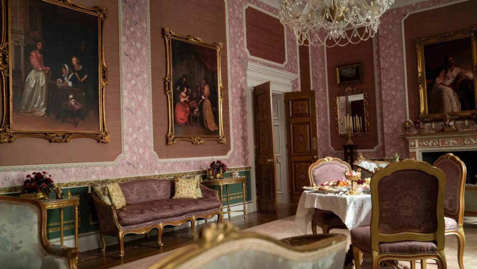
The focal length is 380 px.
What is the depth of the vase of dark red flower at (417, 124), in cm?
813.3
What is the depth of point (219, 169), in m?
6.375
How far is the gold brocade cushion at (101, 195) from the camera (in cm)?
460.9
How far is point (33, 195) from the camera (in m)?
4.117
